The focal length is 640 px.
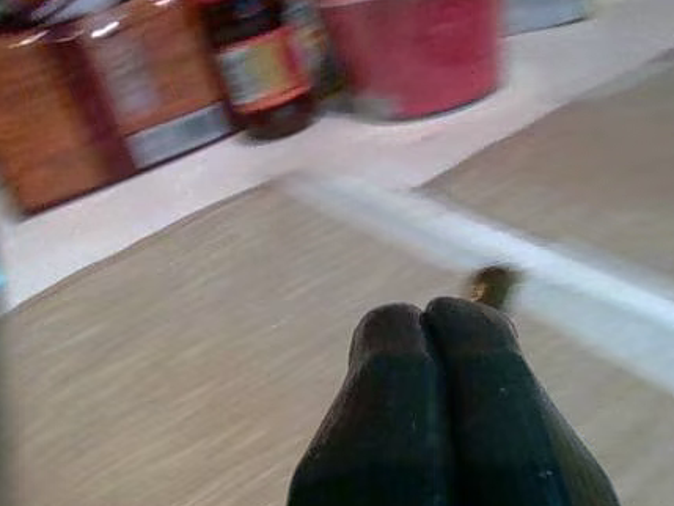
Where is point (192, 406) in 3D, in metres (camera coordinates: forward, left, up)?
(0.232, 0.052, -0.055)

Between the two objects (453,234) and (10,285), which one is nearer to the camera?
(453,234)

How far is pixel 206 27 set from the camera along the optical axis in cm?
42.2

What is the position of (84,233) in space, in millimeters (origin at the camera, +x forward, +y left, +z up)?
(402, 156, 12)

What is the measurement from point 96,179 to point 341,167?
186mm

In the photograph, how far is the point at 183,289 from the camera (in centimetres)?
30.5

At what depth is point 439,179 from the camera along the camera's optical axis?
330 millimetres

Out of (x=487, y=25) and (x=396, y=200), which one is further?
(x=487, y=25)

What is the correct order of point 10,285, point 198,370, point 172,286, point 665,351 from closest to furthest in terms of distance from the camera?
point 665,351, point 198,370, point 172,286, point 10,285

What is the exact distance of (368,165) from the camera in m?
0.37

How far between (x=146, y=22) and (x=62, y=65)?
0.06m

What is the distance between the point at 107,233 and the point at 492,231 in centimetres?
23.7

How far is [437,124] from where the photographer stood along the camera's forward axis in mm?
395

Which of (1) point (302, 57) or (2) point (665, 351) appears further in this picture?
(1) point (302, 57)

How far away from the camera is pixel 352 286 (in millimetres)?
268

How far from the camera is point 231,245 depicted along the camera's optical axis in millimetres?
328

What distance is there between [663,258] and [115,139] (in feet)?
1.18

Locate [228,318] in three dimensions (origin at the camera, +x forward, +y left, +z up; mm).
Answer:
(273, 46, -28)

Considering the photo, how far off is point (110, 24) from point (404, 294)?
0.938 feet

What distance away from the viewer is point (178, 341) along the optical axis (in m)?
0.27

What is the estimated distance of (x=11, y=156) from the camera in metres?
0.43

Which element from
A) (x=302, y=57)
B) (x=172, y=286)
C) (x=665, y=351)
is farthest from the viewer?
(x=302, y=57)
